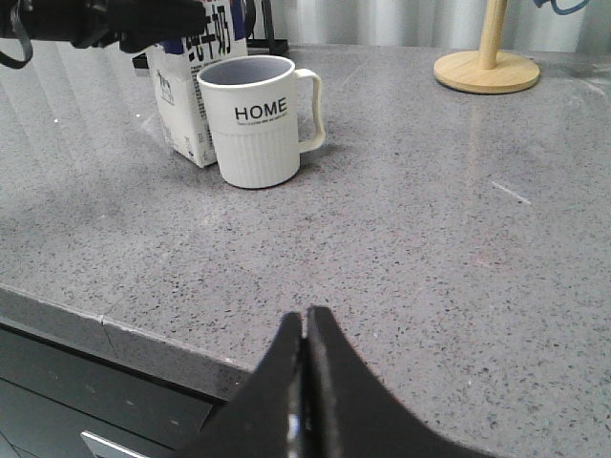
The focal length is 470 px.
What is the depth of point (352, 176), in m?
0.430
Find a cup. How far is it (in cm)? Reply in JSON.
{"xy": [249, 93], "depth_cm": 36.4}
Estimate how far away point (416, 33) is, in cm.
75.4
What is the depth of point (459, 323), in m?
0.281
